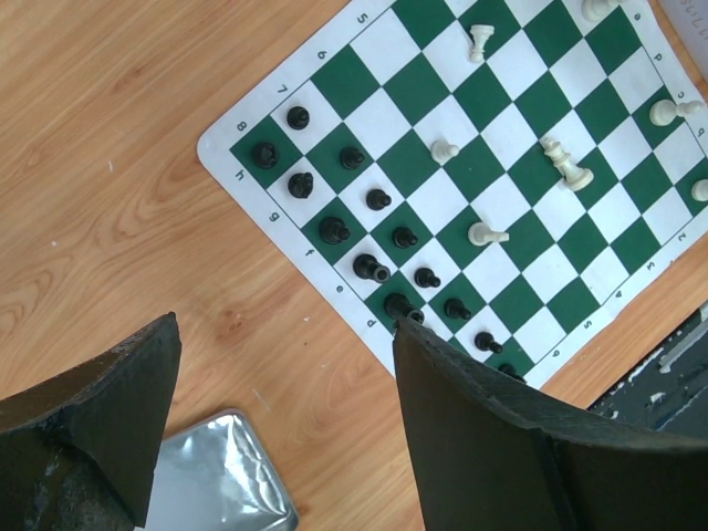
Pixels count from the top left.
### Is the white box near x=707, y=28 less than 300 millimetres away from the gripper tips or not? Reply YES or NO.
NO

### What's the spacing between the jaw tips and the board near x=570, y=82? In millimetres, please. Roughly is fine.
about 344 millimetres

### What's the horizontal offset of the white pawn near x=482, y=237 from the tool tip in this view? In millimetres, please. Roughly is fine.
right: 145 millimetres

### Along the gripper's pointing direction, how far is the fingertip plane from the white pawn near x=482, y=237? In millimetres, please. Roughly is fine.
about 164 millimetres

